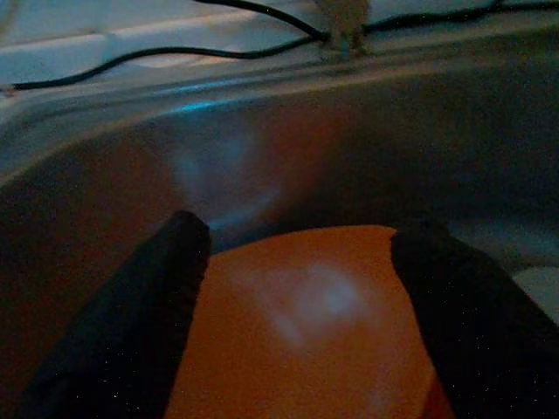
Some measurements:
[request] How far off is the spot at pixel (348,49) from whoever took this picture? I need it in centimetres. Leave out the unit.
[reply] 26.9
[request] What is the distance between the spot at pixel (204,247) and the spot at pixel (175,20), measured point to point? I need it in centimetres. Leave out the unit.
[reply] 27.4
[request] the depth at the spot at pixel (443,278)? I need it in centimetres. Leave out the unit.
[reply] 7.6
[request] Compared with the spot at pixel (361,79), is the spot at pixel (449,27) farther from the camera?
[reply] Yes.
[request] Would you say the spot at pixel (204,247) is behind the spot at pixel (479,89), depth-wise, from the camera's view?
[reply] No.
